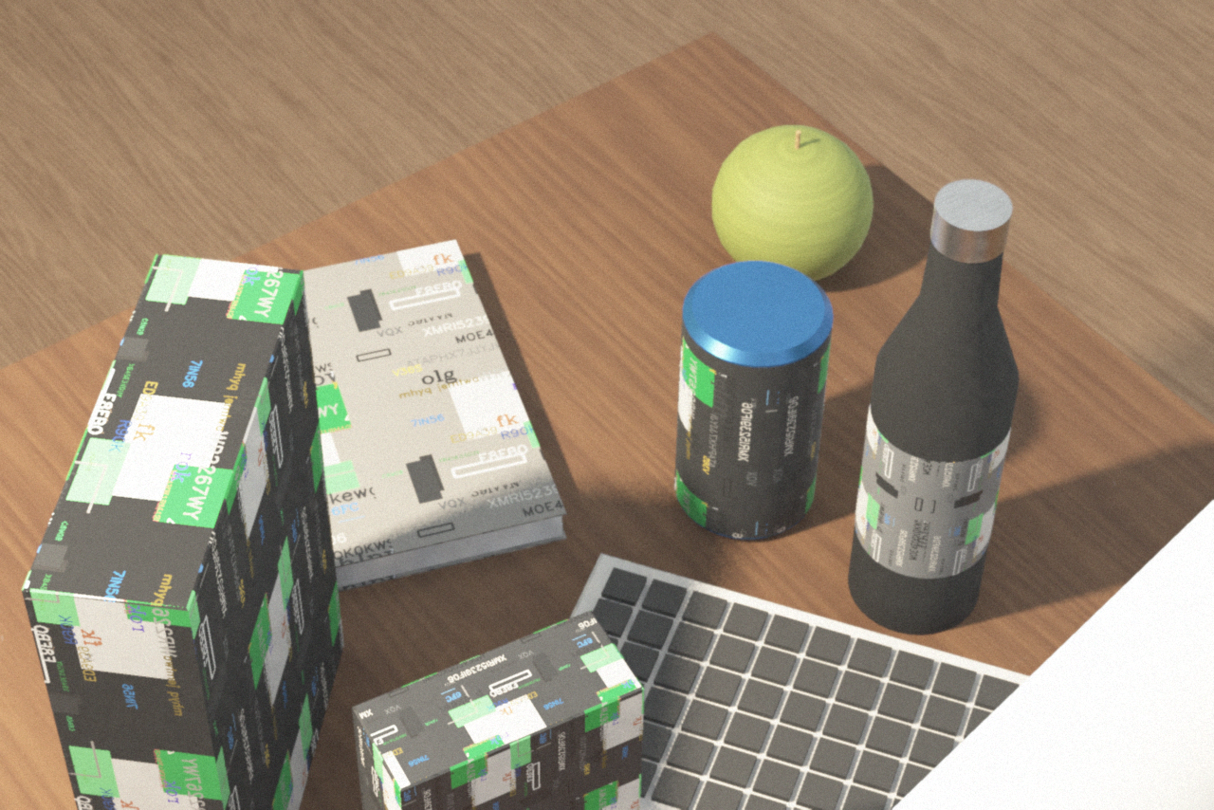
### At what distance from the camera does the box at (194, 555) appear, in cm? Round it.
about 83 cm

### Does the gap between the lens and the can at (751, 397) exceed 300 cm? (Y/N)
N

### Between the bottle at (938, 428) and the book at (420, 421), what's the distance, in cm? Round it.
about 28 cm

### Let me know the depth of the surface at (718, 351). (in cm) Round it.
about 105 cm

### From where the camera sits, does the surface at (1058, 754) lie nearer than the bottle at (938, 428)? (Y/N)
Y

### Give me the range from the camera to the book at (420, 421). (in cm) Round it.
about 116 cm

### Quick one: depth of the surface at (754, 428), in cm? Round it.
about 108 cm

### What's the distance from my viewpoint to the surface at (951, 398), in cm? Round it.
about 99 cm

